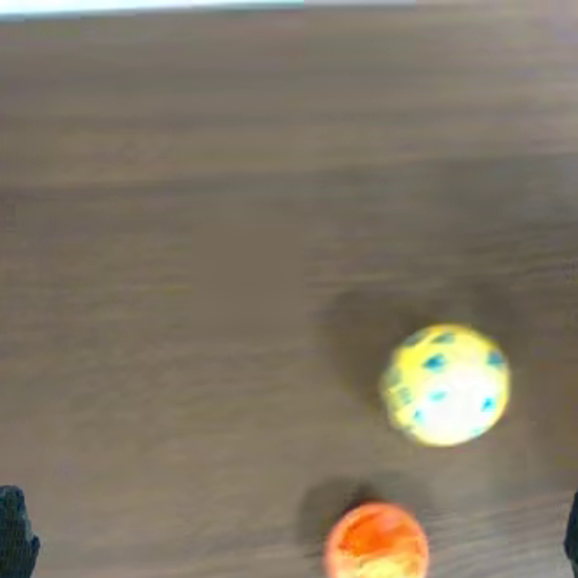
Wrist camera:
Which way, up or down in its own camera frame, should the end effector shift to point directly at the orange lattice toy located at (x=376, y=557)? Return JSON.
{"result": "down"}
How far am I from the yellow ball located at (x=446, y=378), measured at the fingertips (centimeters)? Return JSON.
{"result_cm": 21.4}
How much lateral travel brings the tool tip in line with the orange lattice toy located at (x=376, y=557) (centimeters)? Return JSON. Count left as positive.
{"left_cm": -3.6}
